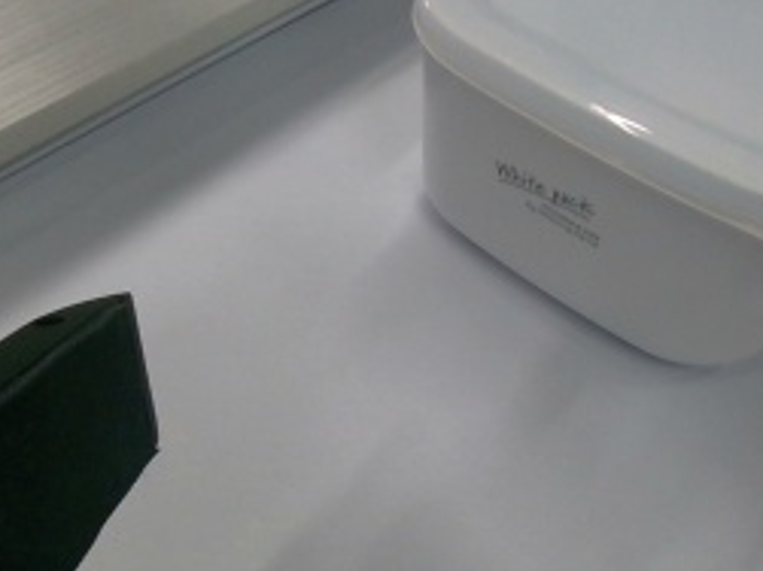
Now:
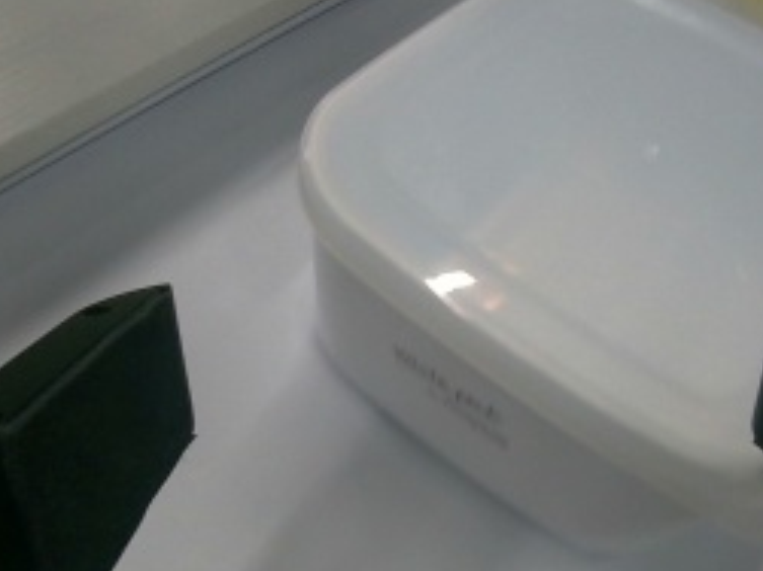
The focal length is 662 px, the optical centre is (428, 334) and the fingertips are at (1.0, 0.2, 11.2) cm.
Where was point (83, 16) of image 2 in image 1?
out of view
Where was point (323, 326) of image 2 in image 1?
[428, 177]
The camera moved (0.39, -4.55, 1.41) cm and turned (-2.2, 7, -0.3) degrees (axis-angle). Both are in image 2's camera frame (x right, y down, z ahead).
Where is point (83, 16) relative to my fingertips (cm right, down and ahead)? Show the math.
In image 1: out of view, so can't triangulate
Estimated depth: about 20.5 cm
Right of the camera: about -10.8 cm
Down from the camera: about -10.0 cm
Offset = (right, down, depth) - fingertips = (-10.8, -10.0, 20.5) - (1.0, 0.2, 11.2) = (-11.8, -10.2, 9.3) cm
Is that point where the fingertips would close? no
